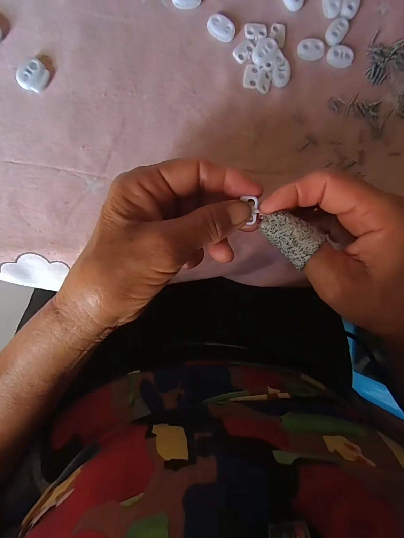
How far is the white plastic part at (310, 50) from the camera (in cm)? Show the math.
Edges: (296, 49), (324, 49)
True size ≈ 2.3 cm
Size in the image = 324 − 296 = 28 px
Focal length ≈ 270 px
Depth = focal length × true size / size in the image = 270 × 2.3 / 28 = 22.2 cm
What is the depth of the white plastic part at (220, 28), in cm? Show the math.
Edges: (220, 13), (221, 41)
True size ≈ 2.2 cm
Size in the image = √((221 − 220)² + (41 − 13)²) = 28 px
Depth = focal length × true size / size in the image = 270 × 2.2 / 28 = 21.2 cm
